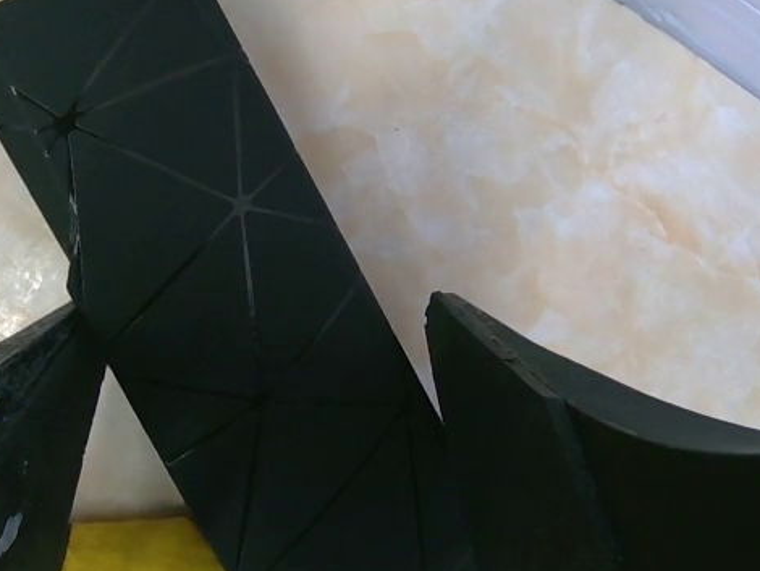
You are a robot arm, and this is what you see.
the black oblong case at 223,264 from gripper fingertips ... 3 cm
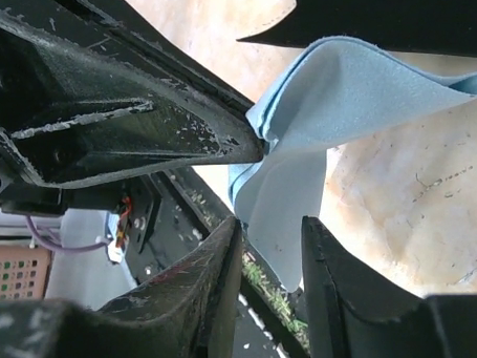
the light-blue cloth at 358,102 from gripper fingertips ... 6 cm
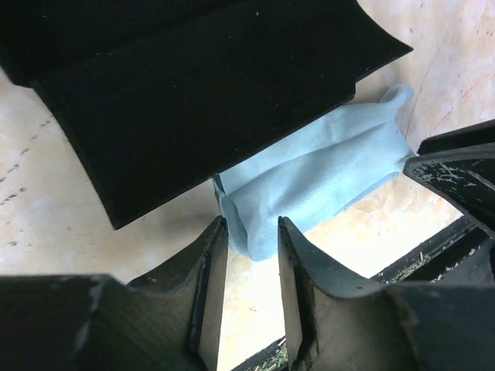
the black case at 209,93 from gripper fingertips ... 7 cm
